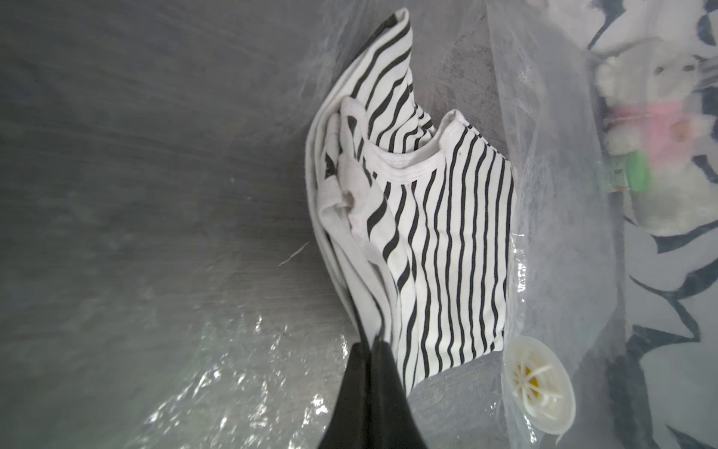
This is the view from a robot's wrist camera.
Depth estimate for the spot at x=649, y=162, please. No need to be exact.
Its depth is about 17 inches.

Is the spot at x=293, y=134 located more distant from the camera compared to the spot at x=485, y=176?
no

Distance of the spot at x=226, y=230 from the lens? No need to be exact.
Maybe 6 inches.

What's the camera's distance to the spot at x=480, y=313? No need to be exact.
Close to 10 inches.

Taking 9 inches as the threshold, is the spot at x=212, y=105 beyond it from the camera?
no

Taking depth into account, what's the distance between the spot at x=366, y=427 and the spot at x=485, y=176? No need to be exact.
Around 9 inches.

